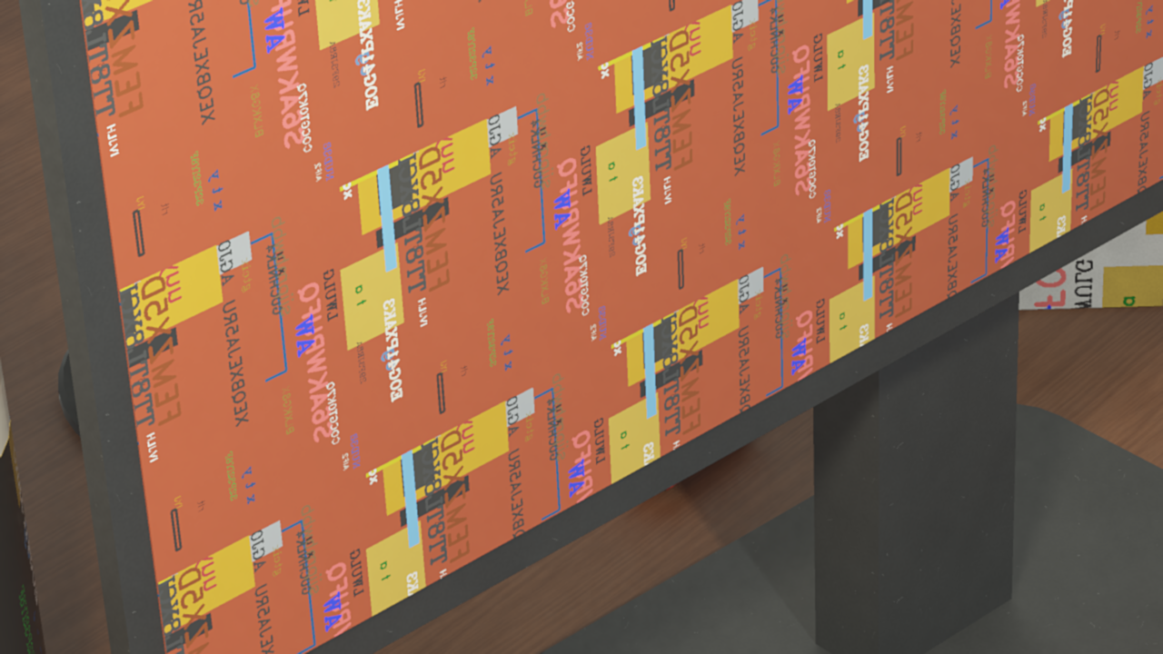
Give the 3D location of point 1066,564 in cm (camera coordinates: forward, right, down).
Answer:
(106.5, 14.2, 6.9)

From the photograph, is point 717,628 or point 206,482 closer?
point 206,482

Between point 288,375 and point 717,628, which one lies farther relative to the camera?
point 717,628

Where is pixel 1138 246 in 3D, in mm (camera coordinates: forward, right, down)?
(1187, 181, -26)

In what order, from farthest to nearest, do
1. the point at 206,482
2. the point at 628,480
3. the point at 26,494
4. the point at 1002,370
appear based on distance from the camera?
the point at 26,494, the point at 1002,370, the point at 628,480, the point at 206,482

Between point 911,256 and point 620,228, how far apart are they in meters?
0.11

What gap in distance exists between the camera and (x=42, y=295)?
4.055 feet

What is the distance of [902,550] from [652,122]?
0.20 metres

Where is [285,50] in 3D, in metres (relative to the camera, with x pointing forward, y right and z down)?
(0.764, -0.062, -0.058)

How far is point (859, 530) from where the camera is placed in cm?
100.1

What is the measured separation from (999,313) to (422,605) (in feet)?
0.70

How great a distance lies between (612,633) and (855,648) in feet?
0.23

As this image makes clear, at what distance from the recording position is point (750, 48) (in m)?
0.86

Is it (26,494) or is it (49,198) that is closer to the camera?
(49,198)

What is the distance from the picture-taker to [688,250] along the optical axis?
0.88 metres

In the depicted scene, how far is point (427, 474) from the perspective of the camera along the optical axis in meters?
0.84

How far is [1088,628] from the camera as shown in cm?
103.9

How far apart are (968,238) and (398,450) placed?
0.19 meters

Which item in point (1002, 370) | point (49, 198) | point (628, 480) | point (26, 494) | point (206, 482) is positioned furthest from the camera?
point (26, 494)

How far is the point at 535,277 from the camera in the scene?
0.84 m

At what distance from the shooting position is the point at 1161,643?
40.61 inches

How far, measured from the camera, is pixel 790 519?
3.577 feet
